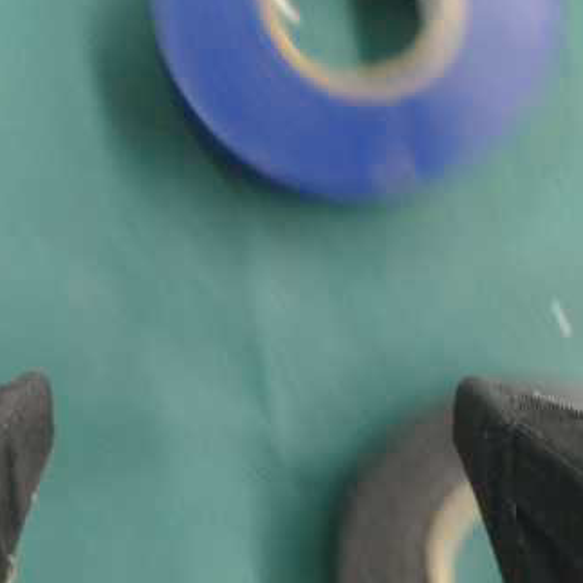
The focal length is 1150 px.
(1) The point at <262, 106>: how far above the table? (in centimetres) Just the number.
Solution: 1.8
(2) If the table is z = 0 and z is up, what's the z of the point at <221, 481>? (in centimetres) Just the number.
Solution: 0.0
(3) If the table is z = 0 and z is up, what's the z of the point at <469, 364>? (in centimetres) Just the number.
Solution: 0.0
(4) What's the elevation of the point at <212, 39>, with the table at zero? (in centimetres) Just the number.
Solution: 1.8
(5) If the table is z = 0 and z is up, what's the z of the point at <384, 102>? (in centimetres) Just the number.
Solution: 1.8
